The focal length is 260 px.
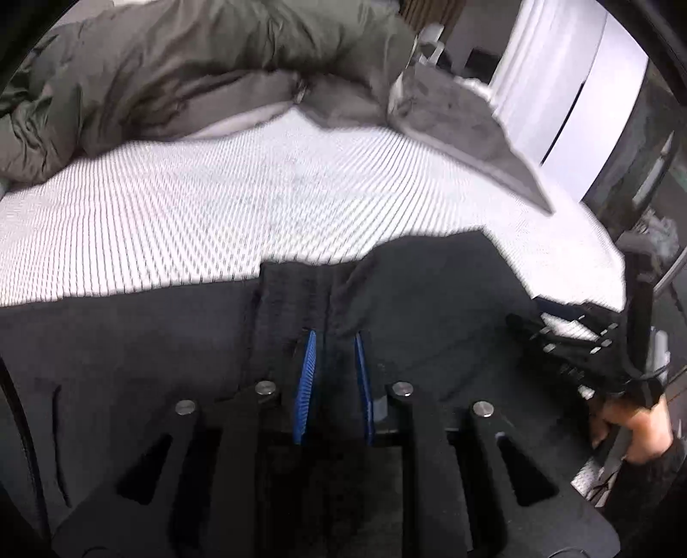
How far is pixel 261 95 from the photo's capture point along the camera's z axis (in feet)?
1.355

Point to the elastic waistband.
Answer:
(296, 292)

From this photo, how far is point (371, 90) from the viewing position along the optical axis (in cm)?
53.2

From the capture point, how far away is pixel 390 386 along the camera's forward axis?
8.2 centimetres

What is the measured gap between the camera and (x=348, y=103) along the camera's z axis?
0.504m

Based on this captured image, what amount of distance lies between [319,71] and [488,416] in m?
0.704

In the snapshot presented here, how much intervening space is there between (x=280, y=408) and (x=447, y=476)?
0.164ft

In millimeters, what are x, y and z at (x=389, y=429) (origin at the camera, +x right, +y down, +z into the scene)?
(15, 42, 65)

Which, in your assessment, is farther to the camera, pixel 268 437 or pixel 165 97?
pixel 165 97

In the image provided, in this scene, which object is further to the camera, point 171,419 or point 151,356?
point 151,356

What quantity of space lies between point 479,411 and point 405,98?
2.304 feet

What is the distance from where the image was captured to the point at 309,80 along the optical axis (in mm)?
495

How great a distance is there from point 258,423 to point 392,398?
41 millimetres

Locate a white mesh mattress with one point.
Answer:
(171, 206)

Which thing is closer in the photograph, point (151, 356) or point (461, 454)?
point (461, 454)

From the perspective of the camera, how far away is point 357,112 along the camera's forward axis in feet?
1.667

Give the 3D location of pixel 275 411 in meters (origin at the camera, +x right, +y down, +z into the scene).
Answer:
(-0.018, 0.039, 0.070)

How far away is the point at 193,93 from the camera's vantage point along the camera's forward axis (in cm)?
32.3

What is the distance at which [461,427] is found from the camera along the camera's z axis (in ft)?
0.208
